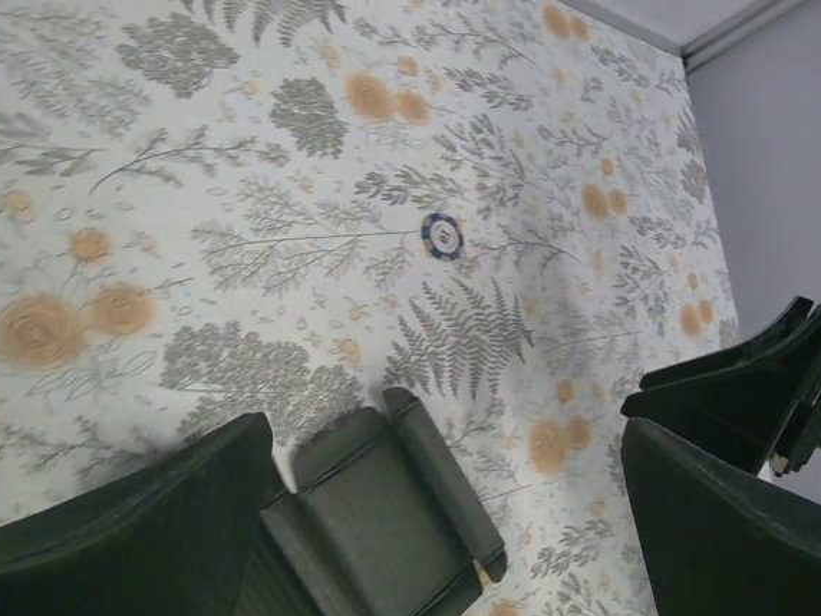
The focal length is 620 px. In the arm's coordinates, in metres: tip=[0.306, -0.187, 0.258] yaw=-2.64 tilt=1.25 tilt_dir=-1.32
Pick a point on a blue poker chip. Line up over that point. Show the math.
Blue poker chip: pixel (439, 229)
Where the gripper would land: (174, 487)
Error right in the image ≈ 0.170 m
Error up in the image ≈ 0.209 m
Image right, in the arm's axes = (cos(yaw), sin(yaw)) = (cos(-2.64), sin(-2.64)) = (-0.877, -0.481)
Image up, in the arm's axes = (-sin(yaw), cos(yaw)) = (0.481, -0.877)
Move = error right × image right + error up × image up = 0.170 × (-0.877, -0.481) + 0.209 × (0.481, -0.877) = (-0.049, -0.265) m
New position = tip + move = (0.306, -0.187) + (-0.049, -0.265) = (0.257, -0.452) m
Distance to move = √((-0.049)² + (-0.265)²) = 0.269 m
Lined up to begin with (within 0.02 m)? 0.269 ≥ 0.02, so no
